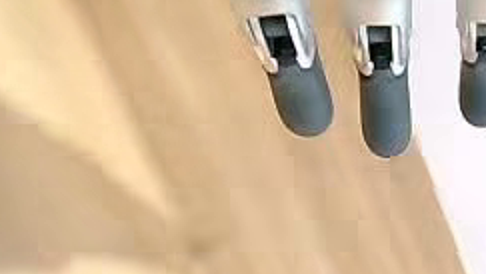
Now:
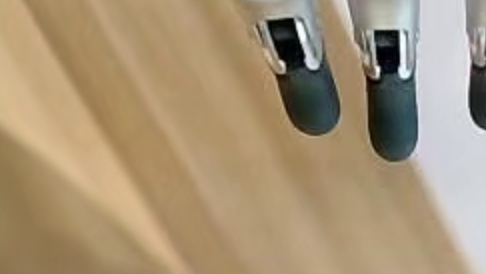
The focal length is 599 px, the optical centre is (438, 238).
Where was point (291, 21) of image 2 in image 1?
on the gripper
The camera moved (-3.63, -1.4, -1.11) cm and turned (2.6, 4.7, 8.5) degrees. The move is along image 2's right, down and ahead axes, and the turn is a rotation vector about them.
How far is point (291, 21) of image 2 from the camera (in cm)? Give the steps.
Match in image 1: it moves with the camera, so can't triangulate
Depth: about 11.0 cm
